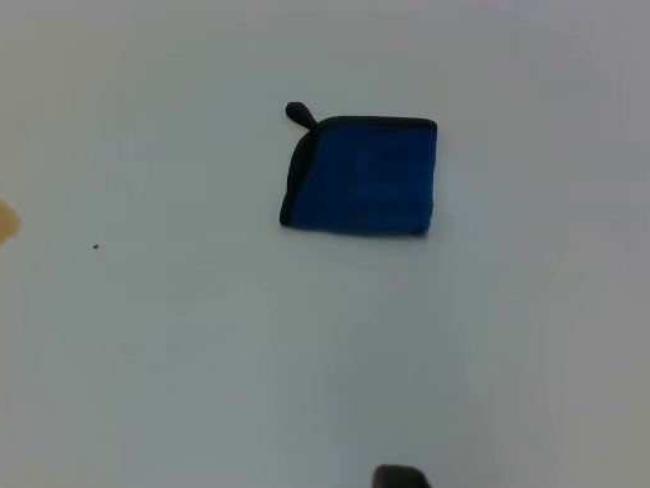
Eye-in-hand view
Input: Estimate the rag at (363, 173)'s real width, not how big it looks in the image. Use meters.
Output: 0.112 meters
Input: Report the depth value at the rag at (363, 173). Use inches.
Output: 23.5 inches
